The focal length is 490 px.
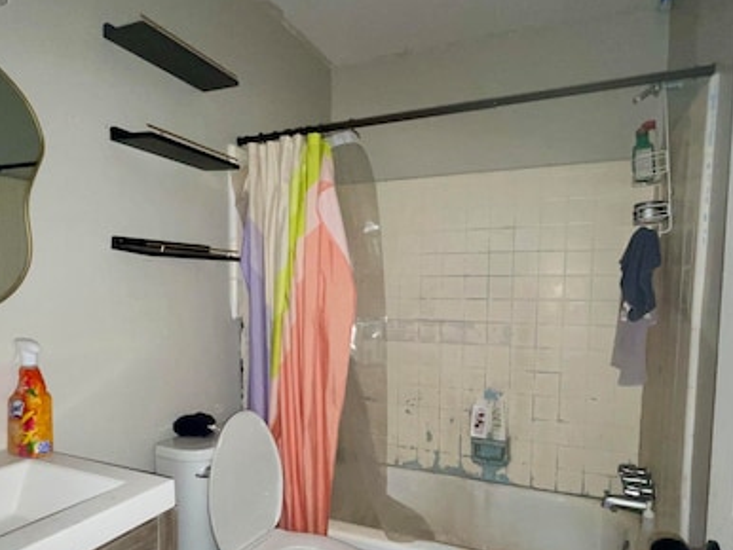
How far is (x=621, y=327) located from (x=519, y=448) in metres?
0.72

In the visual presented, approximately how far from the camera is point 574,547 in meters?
2.03

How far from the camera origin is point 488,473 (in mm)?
2253

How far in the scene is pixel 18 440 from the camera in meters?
1.11

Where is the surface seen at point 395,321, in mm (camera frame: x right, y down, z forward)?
(147, 253, 2515)

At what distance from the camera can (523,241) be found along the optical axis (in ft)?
7.55

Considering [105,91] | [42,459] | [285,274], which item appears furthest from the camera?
[285,274]

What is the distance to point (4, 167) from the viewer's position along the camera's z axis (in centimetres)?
120

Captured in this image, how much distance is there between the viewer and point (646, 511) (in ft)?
5.59

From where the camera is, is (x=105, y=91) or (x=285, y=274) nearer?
(x=105, y=91)

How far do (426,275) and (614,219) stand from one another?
85 centimetres

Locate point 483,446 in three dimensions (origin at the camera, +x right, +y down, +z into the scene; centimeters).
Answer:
(55, 82, 227)

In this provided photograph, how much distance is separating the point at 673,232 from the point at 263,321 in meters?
1.49

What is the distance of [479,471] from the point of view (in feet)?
7.44

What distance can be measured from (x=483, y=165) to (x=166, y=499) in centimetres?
198

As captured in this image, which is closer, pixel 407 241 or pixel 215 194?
pixel 215 194

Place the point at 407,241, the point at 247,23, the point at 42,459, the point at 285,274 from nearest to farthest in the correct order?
the point at 42,459
the point at 285,274
the point at 247,23
the point at 407,241

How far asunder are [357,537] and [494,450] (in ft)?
2.71

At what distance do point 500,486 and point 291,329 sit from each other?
51.0 inches

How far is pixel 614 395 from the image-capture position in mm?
2106

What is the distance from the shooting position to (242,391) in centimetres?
195

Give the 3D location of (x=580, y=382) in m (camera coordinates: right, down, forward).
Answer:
(0.94, 0.49, 2.16)

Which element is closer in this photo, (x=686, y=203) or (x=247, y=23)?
(x=686, y=203)
